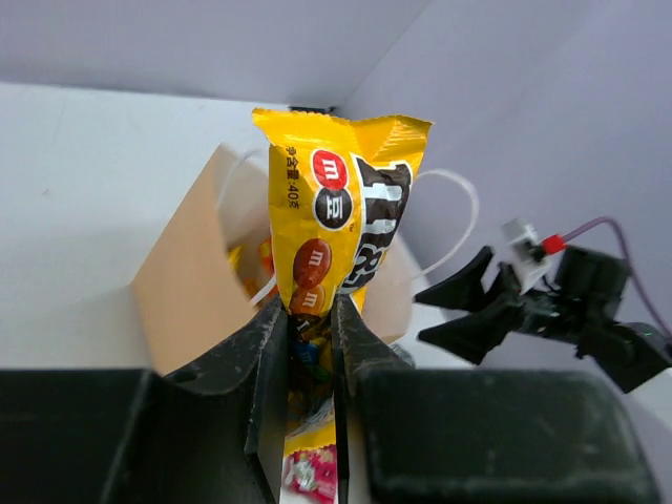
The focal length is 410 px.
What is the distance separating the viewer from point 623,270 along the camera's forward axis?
458 mm

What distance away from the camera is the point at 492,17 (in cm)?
71.0

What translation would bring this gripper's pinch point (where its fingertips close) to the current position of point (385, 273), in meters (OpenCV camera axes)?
(0.064, 0.001, 0.267)

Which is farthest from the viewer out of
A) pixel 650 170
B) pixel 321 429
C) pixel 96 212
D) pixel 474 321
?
pixel 650 170

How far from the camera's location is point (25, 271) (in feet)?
1.440

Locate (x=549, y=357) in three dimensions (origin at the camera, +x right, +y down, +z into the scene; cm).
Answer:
(41.7, 19.1, 76.9)

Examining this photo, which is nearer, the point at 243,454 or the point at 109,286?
the point at 243,454

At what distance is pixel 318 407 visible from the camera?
12.9cm

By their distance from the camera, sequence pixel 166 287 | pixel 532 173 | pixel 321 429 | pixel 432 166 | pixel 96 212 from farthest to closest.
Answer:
pixel 432 166 > pixel 532 173 > pixel 96 212 > pixel 166 287 > pixel 321 429

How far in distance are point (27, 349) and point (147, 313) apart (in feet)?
0.382

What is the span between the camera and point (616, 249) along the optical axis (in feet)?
2.151

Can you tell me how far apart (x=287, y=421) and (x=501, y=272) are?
0.446 m

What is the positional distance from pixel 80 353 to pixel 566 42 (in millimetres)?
807

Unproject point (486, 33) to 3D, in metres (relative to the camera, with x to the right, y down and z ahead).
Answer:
(0.280, -0.394, 0.722)

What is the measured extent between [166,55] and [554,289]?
636 mm

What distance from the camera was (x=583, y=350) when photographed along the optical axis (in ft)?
1.509

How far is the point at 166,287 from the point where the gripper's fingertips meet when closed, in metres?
0.308

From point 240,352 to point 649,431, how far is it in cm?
81.5

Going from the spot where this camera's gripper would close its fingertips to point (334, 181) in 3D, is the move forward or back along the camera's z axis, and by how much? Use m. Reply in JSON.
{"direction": "back", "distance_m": 0.039}

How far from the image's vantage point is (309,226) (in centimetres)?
11.0

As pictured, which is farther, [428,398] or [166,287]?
[166,287]

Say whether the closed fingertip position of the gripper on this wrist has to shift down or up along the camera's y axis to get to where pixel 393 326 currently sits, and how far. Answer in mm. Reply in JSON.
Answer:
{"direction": "down", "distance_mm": 47}

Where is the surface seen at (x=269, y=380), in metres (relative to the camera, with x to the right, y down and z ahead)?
(-0.013, 0.028, 0.092)

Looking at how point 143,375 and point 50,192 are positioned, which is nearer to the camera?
point 143,375

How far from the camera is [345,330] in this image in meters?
0.105

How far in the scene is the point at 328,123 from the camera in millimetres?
121

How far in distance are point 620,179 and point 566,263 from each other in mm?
257
